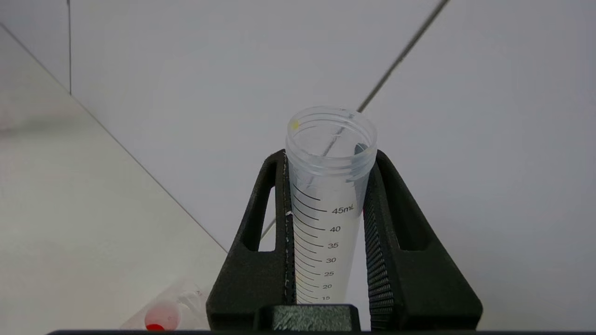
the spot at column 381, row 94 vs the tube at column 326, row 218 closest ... tube at column 326, row 218
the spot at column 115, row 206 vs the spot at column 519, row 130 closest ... spot at column 519, row 130
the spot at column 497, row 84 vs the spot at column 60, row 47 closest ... spot at column 497, row 84
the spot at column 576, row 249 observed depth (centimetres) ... 22.0
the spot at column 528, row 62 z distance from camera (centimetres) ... 19.2
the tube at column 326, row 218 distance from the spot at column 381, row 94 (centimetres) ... 13.4
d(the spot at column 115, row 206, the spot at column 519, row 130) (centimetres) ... 47.0
